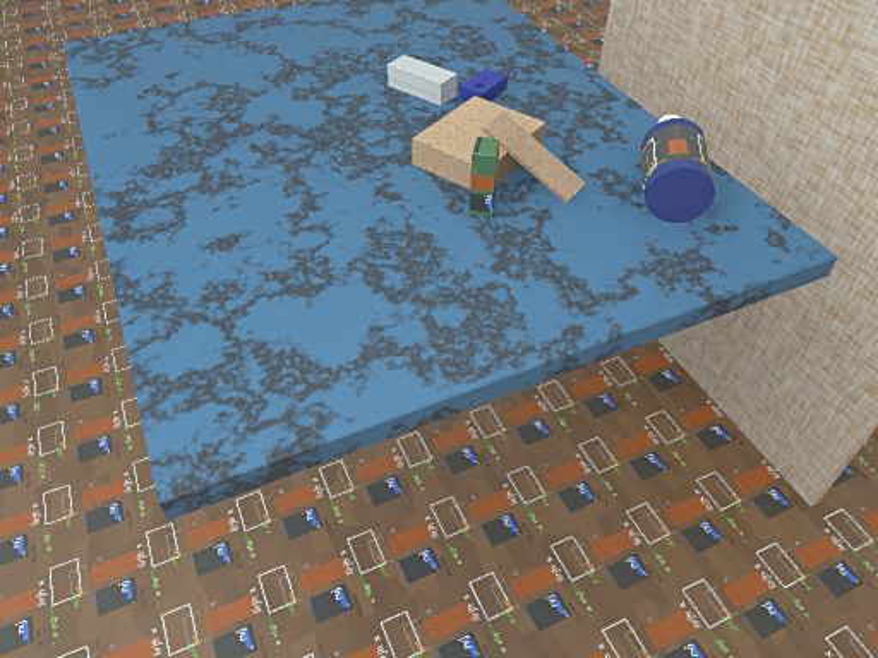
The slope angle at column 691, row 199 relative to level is 90 deg.
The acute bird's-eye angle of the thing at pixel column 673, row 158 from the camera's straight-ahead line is 8 deg.
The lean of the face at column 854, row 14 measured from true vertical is 0 deg.
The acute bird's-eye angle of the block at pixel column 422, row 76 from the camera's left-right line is 37 deg.
